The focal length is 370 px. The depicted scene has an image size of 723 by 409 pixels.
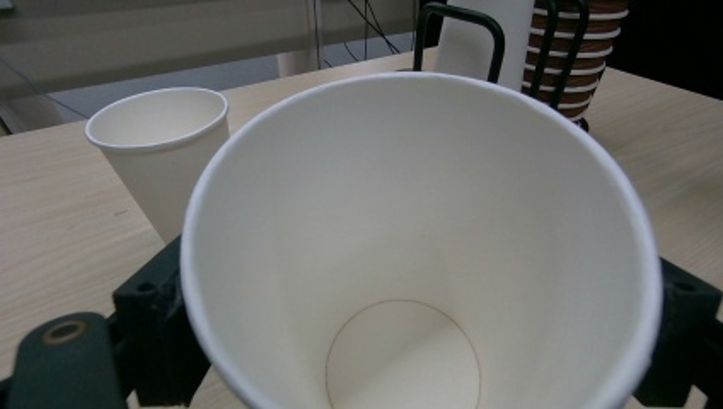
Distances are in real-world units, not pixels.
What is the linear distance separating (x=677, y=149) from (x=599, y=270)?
375 millimetres

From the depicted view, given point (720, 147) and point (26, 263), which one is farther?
point (720, 147)

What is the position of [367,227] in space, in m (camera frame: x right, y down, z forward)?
(0.003, 0.008, 0.124)

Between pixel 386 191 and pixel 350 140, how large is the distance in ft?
0.07

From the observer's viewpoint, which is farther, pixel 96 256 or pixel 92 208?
pixel 92 208

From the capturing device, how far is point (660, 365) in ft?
0.21

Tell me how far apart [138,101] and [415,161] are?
20.3cm

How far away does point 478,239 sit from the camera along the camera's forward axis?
11.1 cm

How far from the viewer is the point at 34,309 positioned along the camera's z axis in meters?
0.21

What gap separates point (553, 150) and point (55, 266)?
28.9 centimetres

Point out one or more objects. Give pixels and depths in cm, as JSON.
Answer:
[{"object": "white cup", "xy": [161, 154], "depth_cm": 18.4}]

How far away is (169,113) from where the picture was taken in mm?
239

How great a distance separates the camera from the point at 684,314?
0.199 ft

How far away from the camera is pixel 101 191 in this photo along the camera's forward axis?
29.9cm

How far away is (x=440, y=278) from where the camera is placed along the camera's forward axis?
13.7cm

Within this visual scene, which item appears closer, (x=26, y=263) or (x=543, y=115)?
(x=543, y=115)

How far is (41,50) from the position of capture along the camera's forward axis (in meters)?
1.23

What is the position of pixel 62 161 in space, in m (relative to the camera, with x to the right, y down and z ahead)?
(-0.276, -0.040, 0.339)
